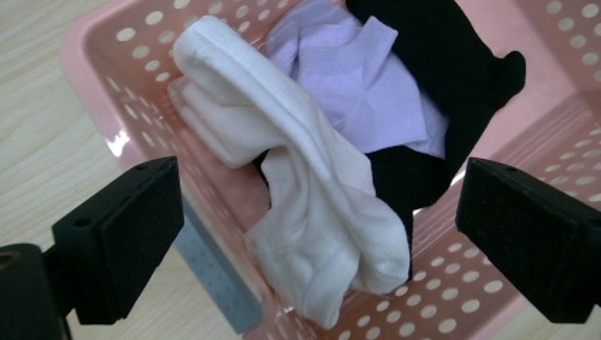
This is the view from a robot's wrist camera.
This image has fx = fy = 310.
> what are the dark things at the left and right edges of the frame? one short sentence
They're the black jaws of the gripper.
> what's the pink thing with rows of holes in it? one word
Basket
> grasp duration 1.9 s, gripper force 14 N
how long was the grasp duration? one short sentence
The grasp duration was 1.9 s.
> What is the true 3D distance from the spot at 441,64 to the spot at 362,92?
~6.1 cm
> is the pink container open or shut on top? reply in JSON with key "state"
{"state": "open"}
